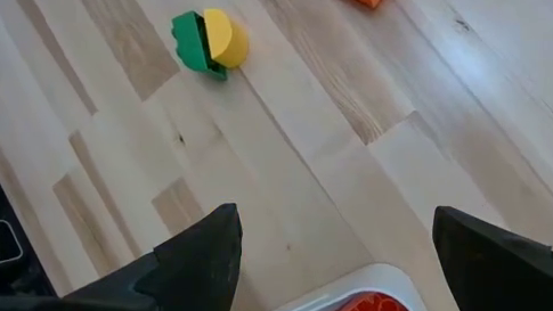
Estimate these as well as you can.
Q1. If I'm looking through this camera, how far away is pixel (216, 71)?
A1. Estimated at 0.291 meters.

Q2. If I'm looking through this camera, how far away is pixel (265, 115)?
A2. Estimated at 0.296 meters.

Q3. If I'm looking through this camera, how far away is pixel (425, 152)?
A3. Estimated at 0.251 meters.

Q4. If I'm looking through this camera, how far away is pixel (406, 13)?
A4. Estimated at 0.257 meters.

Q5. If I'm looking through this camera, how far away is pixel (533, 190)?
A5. Estimated at 0.226 meters.

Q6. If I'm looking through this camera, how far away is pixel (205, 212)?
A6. Estimated at 0.314 meters.

